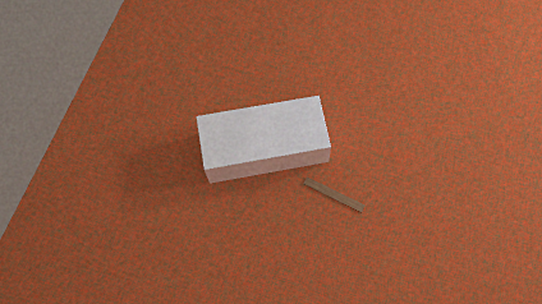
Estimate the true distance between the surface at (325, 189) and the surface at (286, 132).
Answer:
119 mm
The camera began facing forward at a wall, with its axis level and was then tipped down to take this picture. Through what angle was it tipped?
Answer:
67 deg
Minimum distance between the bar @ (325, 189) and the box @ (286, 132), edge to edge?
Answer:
21 mm
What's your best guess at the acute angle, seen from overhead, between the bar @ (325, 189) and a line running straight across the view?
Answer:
28 deg
